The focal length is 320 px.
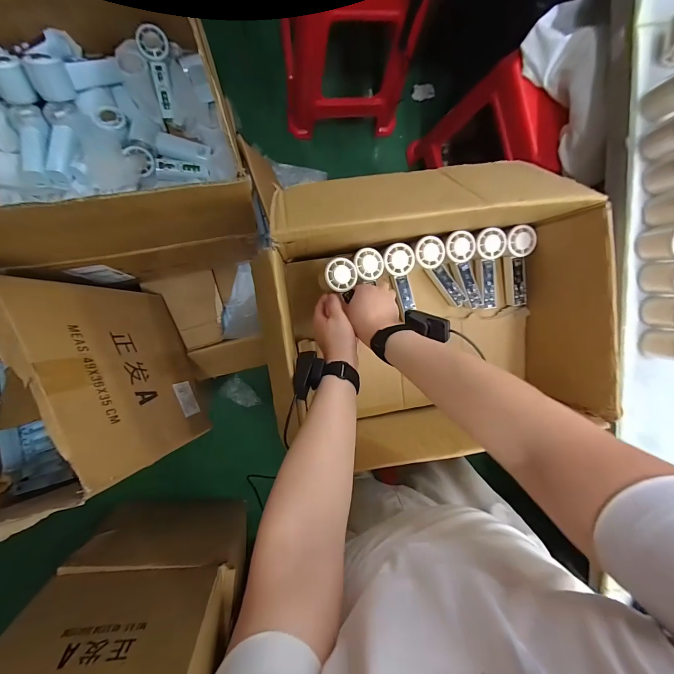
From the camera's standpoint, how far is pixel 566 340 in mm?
589

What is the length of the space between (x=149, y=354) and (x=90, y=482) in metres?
0.289

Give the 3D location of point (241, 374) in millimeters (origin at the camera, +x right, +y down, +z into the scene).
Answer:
(-382, 151, 1283)

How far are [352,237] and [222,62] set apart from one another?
3.925 ft

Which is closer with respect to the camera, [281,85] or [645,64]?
[645,64]

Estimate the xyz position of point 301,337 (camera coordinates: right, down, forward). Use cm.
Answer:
(-6.8, 0.0, 62.2)

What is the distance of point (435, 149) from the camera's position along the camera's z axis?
1.123m

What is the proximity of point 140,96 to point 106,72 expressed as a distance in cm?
6.1

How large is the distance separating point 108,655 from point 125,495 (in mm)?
476

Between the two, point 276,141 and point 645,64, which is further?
point 276,141

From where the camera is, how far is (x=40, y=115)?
60.5 cm

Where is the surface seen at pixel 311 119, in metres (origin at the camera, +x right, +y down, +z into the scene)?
(-0.092, -0.776, 1.142)

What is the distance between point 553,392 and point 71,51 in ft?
3.906

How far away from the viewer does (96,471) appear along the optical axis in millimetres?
479

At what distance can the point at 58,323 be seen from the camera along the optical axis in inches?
21.22

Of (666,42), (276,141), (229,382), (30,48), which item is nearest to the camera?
(666,42)

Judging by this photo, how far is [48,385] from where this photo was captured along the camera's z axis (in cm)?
47.1

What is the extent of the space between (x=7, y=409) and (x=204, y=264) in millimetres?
590

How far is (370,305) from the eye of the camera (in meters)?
0.483

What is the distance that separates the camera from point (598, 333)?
51.7 centimetres

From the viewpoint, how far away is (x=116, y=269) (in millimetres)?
677

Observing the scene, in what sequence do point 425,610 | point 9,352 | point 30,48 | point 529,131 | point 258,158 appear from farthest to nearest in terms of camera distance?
point 258,158 → point 529,131 → point 30,48 → point 9,352 → point 425,610

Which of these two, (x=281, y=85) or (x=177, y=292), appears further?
(x=281, y=85)
